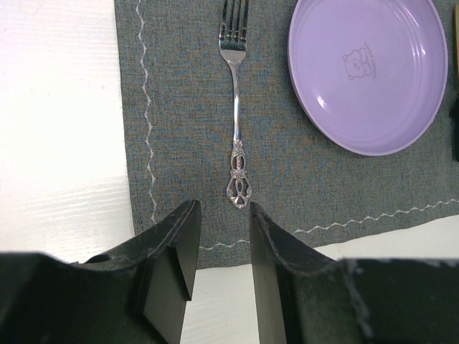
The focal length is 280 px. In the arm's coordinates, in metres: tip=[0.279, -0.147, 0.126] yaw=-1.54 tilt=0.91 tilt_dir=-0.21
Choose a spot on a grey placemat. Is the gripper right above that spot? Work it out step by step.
Grey placemat: pixel (328, 193)
Going straight down, the gripper lands at: (191, 190)
Error right in the picture: about 0.148 m
Error up in the picture: about -0.007 m
Picture right, in the arm's axes = (cos(yaw), sin(yaw)) = (cos(-1.54), sin(-1.54)) = (0.031, -1.000)
Picture up, in the arm's axes = (-sin(yaw), cos(yaw)) = (1.000, 0.031)
Move = error right * picture right + error up * picture up = 0.148 * (0.031, -1.000) + (-0.007) * (1.000, 0.031) = (-0.002, -0.148) m
New position = tip + move = (0.279, -0.147) + (-0.002, -0.148) = (0.277, -0.295) m
Distance to move = sqrt((-0.002)^2 + (-0.148)^2) = 0.148 m
Lined up (within 0.02 m)? 0.148 >= 0.02, so no
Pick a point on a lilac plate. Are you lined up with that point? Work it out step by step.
Lilac plate: pixel (368, 59)
Going straight down, the gripper lands at: (191, 190)
Error right in the picture: about 0.194 m
Error up in the picture: about 0.142 m
Picture right, in the arm's axes = (cos(yaw), sin(yaw)) = (cos(-1.54), sin(-1.54)) = (0.031, -1.000)
Picture up, in the arm's axes = (-sin(yaw), cos(yaw)) = (1.000, 0.031)
Move = error right * picture right + error up * picture up = 0.194 * (0.031, -1.000) + 0.142 * (1.000, 0.031) = (0.148, -0.190) m
New position = tip + move = (0.279, -0.147) + (0.148, -0.190) = (0.427, -0.337) m
Distance to move = sqrt(0.148^2 + (-0.190)^2) = 0.241 m
Lined up (within 0.02 m)? 0.241 >= 0.02, so no
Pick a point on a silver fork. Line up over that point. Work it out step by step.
Silver fork: pixel (233, 30)
Going straight down, the gripper lands at: (191, 190)
Error right in the picture: about 0.038 m
Error up in the picture: about 0.149 m
Picture right, in the arm's axes = (cos(yaw), sin(yaw)) = (cos(-1.54), sin(-1.54)) = (0.031, -1.000)
Picture up, in the arm's axes = (-sin(yaw), cos(yaw)) = (1.000, 0.031)
Move = error right * picture right + error up * picture up = 0.038 * (0.031, -1.000) + 0.149 * (1.000, 0.031) = (0.150, -0.033) m
New position = tip + move = (0.279, -0.147) + (0.150, -0.033) = (0.429, -0.180) m
Distance to move = sqrt(0.150^2 + (-0.033)^2) = 0.154 m
Lined up before the move (within 0.02 m)? 0.154 >= 0.02, so no
